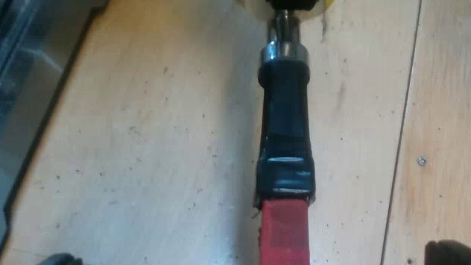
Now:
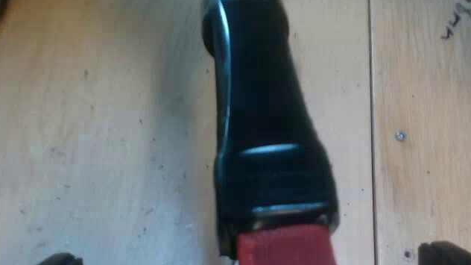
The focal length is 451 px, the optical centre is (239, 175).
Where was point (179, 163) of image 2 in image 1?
[230, 155]
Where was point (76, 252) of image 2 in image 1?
[139, 213]
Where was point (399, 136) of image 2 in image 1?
[421, 162]
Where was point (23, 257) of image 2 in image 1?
[98, 210]
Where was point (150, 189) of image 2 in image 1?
[204, 173]
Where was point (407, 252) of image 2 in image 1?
[410, 260]
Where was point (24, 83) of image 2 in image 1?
[115, 71]
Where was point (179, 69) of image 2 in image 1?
[241, 77]
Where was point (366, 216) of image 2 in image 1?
[379, 224]
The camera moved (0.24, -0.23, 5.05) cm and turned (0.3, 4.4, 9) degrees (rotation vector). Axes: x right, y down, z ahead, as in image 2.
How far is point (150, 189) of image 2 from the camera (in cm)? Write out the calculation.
Same point in image 1: (204, 173)
Lens distortion: small
Without the rotation = (204, 173) rotated by (-0.3, -4.4, -9) degrees = (169, 184)
Parallax in x = 169 − 150 = 19 px
Pixels from centre = 169 − 239 = -70 px
Depth = (focal length × move right − pixels from centre × move ahead) ÷ parallax = (451 × 0.24 − (-70) × 5.05) ÷ 19 = (108.24 − (-353.5)) ÷ 19 = 461.74 ÷ 19 = 24.3 cm
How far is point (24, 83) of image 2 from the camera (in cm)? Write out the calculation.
Same point in image 1: (115, 71)
Lens distortion: small
Without the rotation = (115, 71) rotated by (-0.3, -4.4, -9) degrees = (62, 95)
Parallax in x = 62 − 24 = 38 px
Pixels from centre = 62 − 239 = -177 px
Depth = (focal length × move right − pixels from centre × move ahead) ÷ parallax = (451 × 0.24 − (-177) × 5.05) ÷ 38 = (108.24 − (-893.85)) ÷ 38 = 1002.09 ÷ 38 = 26.4 cm
